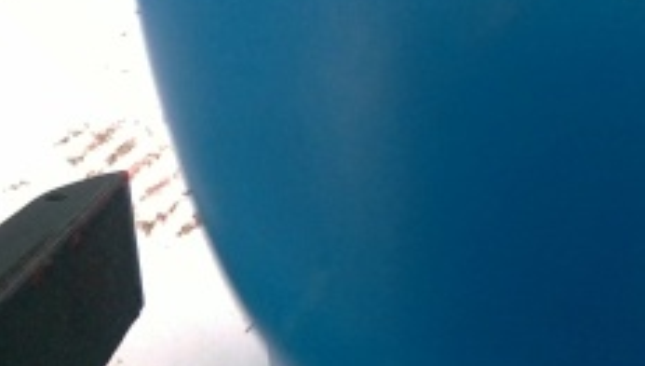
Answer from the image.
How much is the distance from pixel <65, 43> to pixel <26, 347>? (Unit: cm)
The distance is about 22.3 cm.

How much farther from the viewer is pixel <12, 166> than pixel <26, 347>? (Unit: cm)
by 14.9 cm

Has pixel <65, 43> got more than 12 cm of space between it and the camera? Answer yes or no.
Yes.

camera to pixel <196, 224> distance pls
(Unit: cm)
Maybe 20.7 cm.

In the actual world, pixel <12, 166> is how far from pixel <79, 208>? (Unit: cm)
Roughly 15.6 cm.

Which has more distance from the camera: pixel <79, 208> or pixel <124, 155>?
Pixel <124, 155>, by depth.

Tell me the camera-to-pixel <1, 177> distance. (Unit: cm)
That's 22.3 cm.

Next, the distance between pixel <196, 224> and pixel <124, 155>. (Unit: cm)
Somewhere around 4.4 cm.

